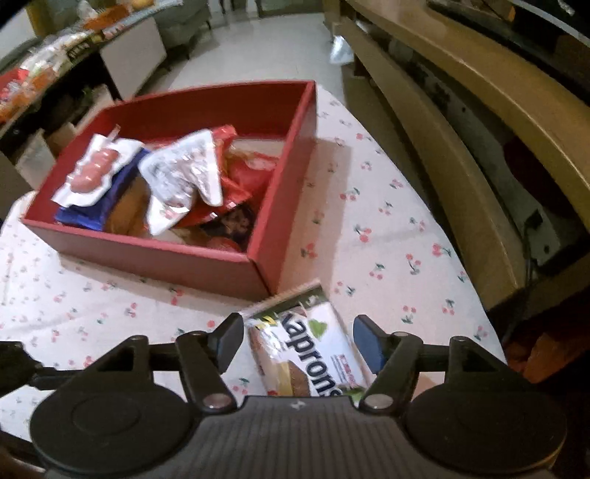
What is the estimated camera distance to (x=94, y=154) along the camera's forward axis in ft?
0.666

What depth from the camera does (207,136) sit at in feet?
0.652

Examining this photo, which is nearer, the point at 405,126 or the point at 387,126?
the point at 405,126

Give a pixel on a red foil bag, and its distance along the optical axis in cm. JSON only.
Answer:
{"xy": [247, 177], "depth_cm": 21.1}

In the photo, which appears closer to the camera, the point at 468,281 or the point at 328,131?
the point at 468,281

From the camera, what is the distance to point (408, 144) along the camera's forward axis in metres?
0.471

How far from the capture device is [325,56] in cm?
102.5

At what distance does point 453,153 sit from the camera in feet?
0.645

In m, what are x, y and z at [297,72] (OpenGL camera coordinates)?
(0.004, 0.754, -0.943)

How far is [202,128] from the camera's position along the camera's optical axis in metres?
0.280

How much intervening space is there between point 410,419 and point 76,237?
0.769 ft

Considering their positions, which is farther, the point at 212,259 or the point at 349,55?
the point at 349,55

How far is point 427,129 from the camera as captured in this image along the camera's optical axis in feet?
0.770

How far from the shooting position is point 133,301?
0.667ft

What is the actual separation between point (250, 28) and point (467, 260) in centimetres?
213.8

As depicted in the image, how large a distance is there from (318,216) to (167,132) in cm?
22.4

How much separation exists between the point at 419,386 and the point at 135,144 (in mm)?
318

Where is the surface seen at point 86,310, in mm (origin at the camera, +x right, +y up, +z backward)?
(-200, -52, -201)
